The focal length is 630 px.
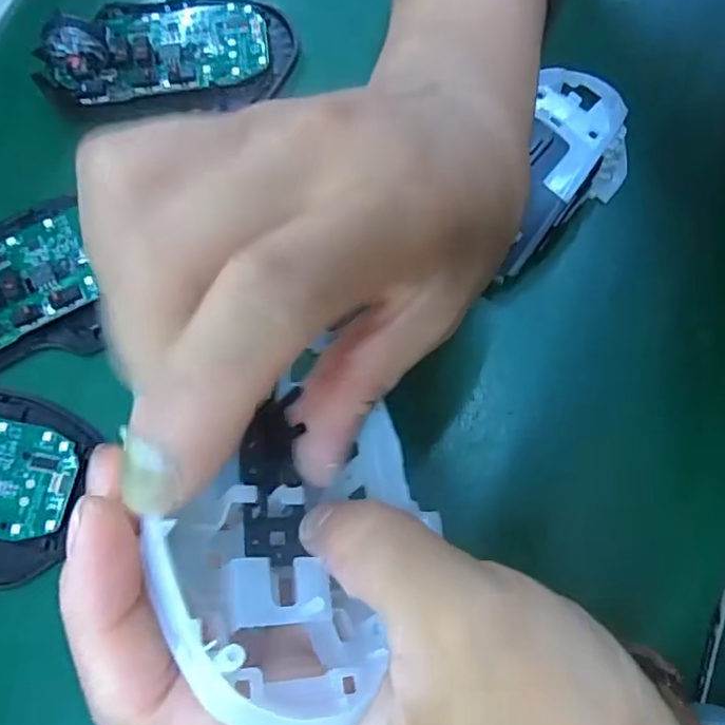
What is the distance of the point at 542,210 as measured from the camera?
256 millimetres

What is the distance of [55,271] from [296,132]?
0.653 feet

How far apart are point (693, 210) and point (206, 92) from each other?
0.768ft

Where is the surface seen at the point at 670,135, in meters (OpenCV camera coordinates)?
(0.149, -0.108, 0.293)

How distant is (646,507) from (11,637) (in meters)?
0.274

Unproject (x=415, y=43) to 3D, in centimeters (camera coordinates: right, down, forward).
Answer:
(1.7, -9.3, 18.7)

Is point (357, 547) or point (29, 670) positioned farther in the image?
point (29, 670)

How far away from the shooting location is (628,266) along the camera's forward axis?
0.276m

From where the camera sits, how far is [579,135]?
261mm

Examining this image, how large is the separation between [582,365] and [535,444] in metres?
0.042

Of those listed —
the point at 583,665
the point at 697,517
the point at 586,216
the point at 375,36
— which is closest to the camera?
the point at 583,665

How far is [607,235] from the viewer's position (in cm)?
28.0

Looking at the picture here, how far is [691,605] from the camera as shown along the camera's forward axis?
9.43 inches

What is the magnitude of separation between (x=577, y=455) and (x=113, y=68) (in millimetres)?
278

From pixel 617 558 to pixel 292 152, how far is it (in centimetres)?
21.5

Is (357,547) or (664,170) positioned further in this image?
(664,170)

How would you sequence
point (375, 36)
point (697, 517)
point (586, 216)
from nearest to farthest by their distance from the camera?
point (697, 517), point (586, 216), point (375, 36)

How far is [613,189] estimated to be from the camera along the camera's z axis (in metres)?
0.282

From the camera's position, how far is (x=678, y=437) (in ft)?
0.870

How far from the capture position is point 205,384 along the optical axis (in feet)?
0.325

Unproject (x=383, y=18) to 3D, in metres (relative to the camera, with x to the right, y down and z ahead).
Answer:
(0.013, -0.174, 0.329)

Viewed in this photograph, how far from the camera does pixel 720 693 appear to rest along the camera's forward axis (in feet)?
0.753

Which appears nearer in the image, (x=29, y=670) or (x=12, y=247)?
(x=29, y=670)
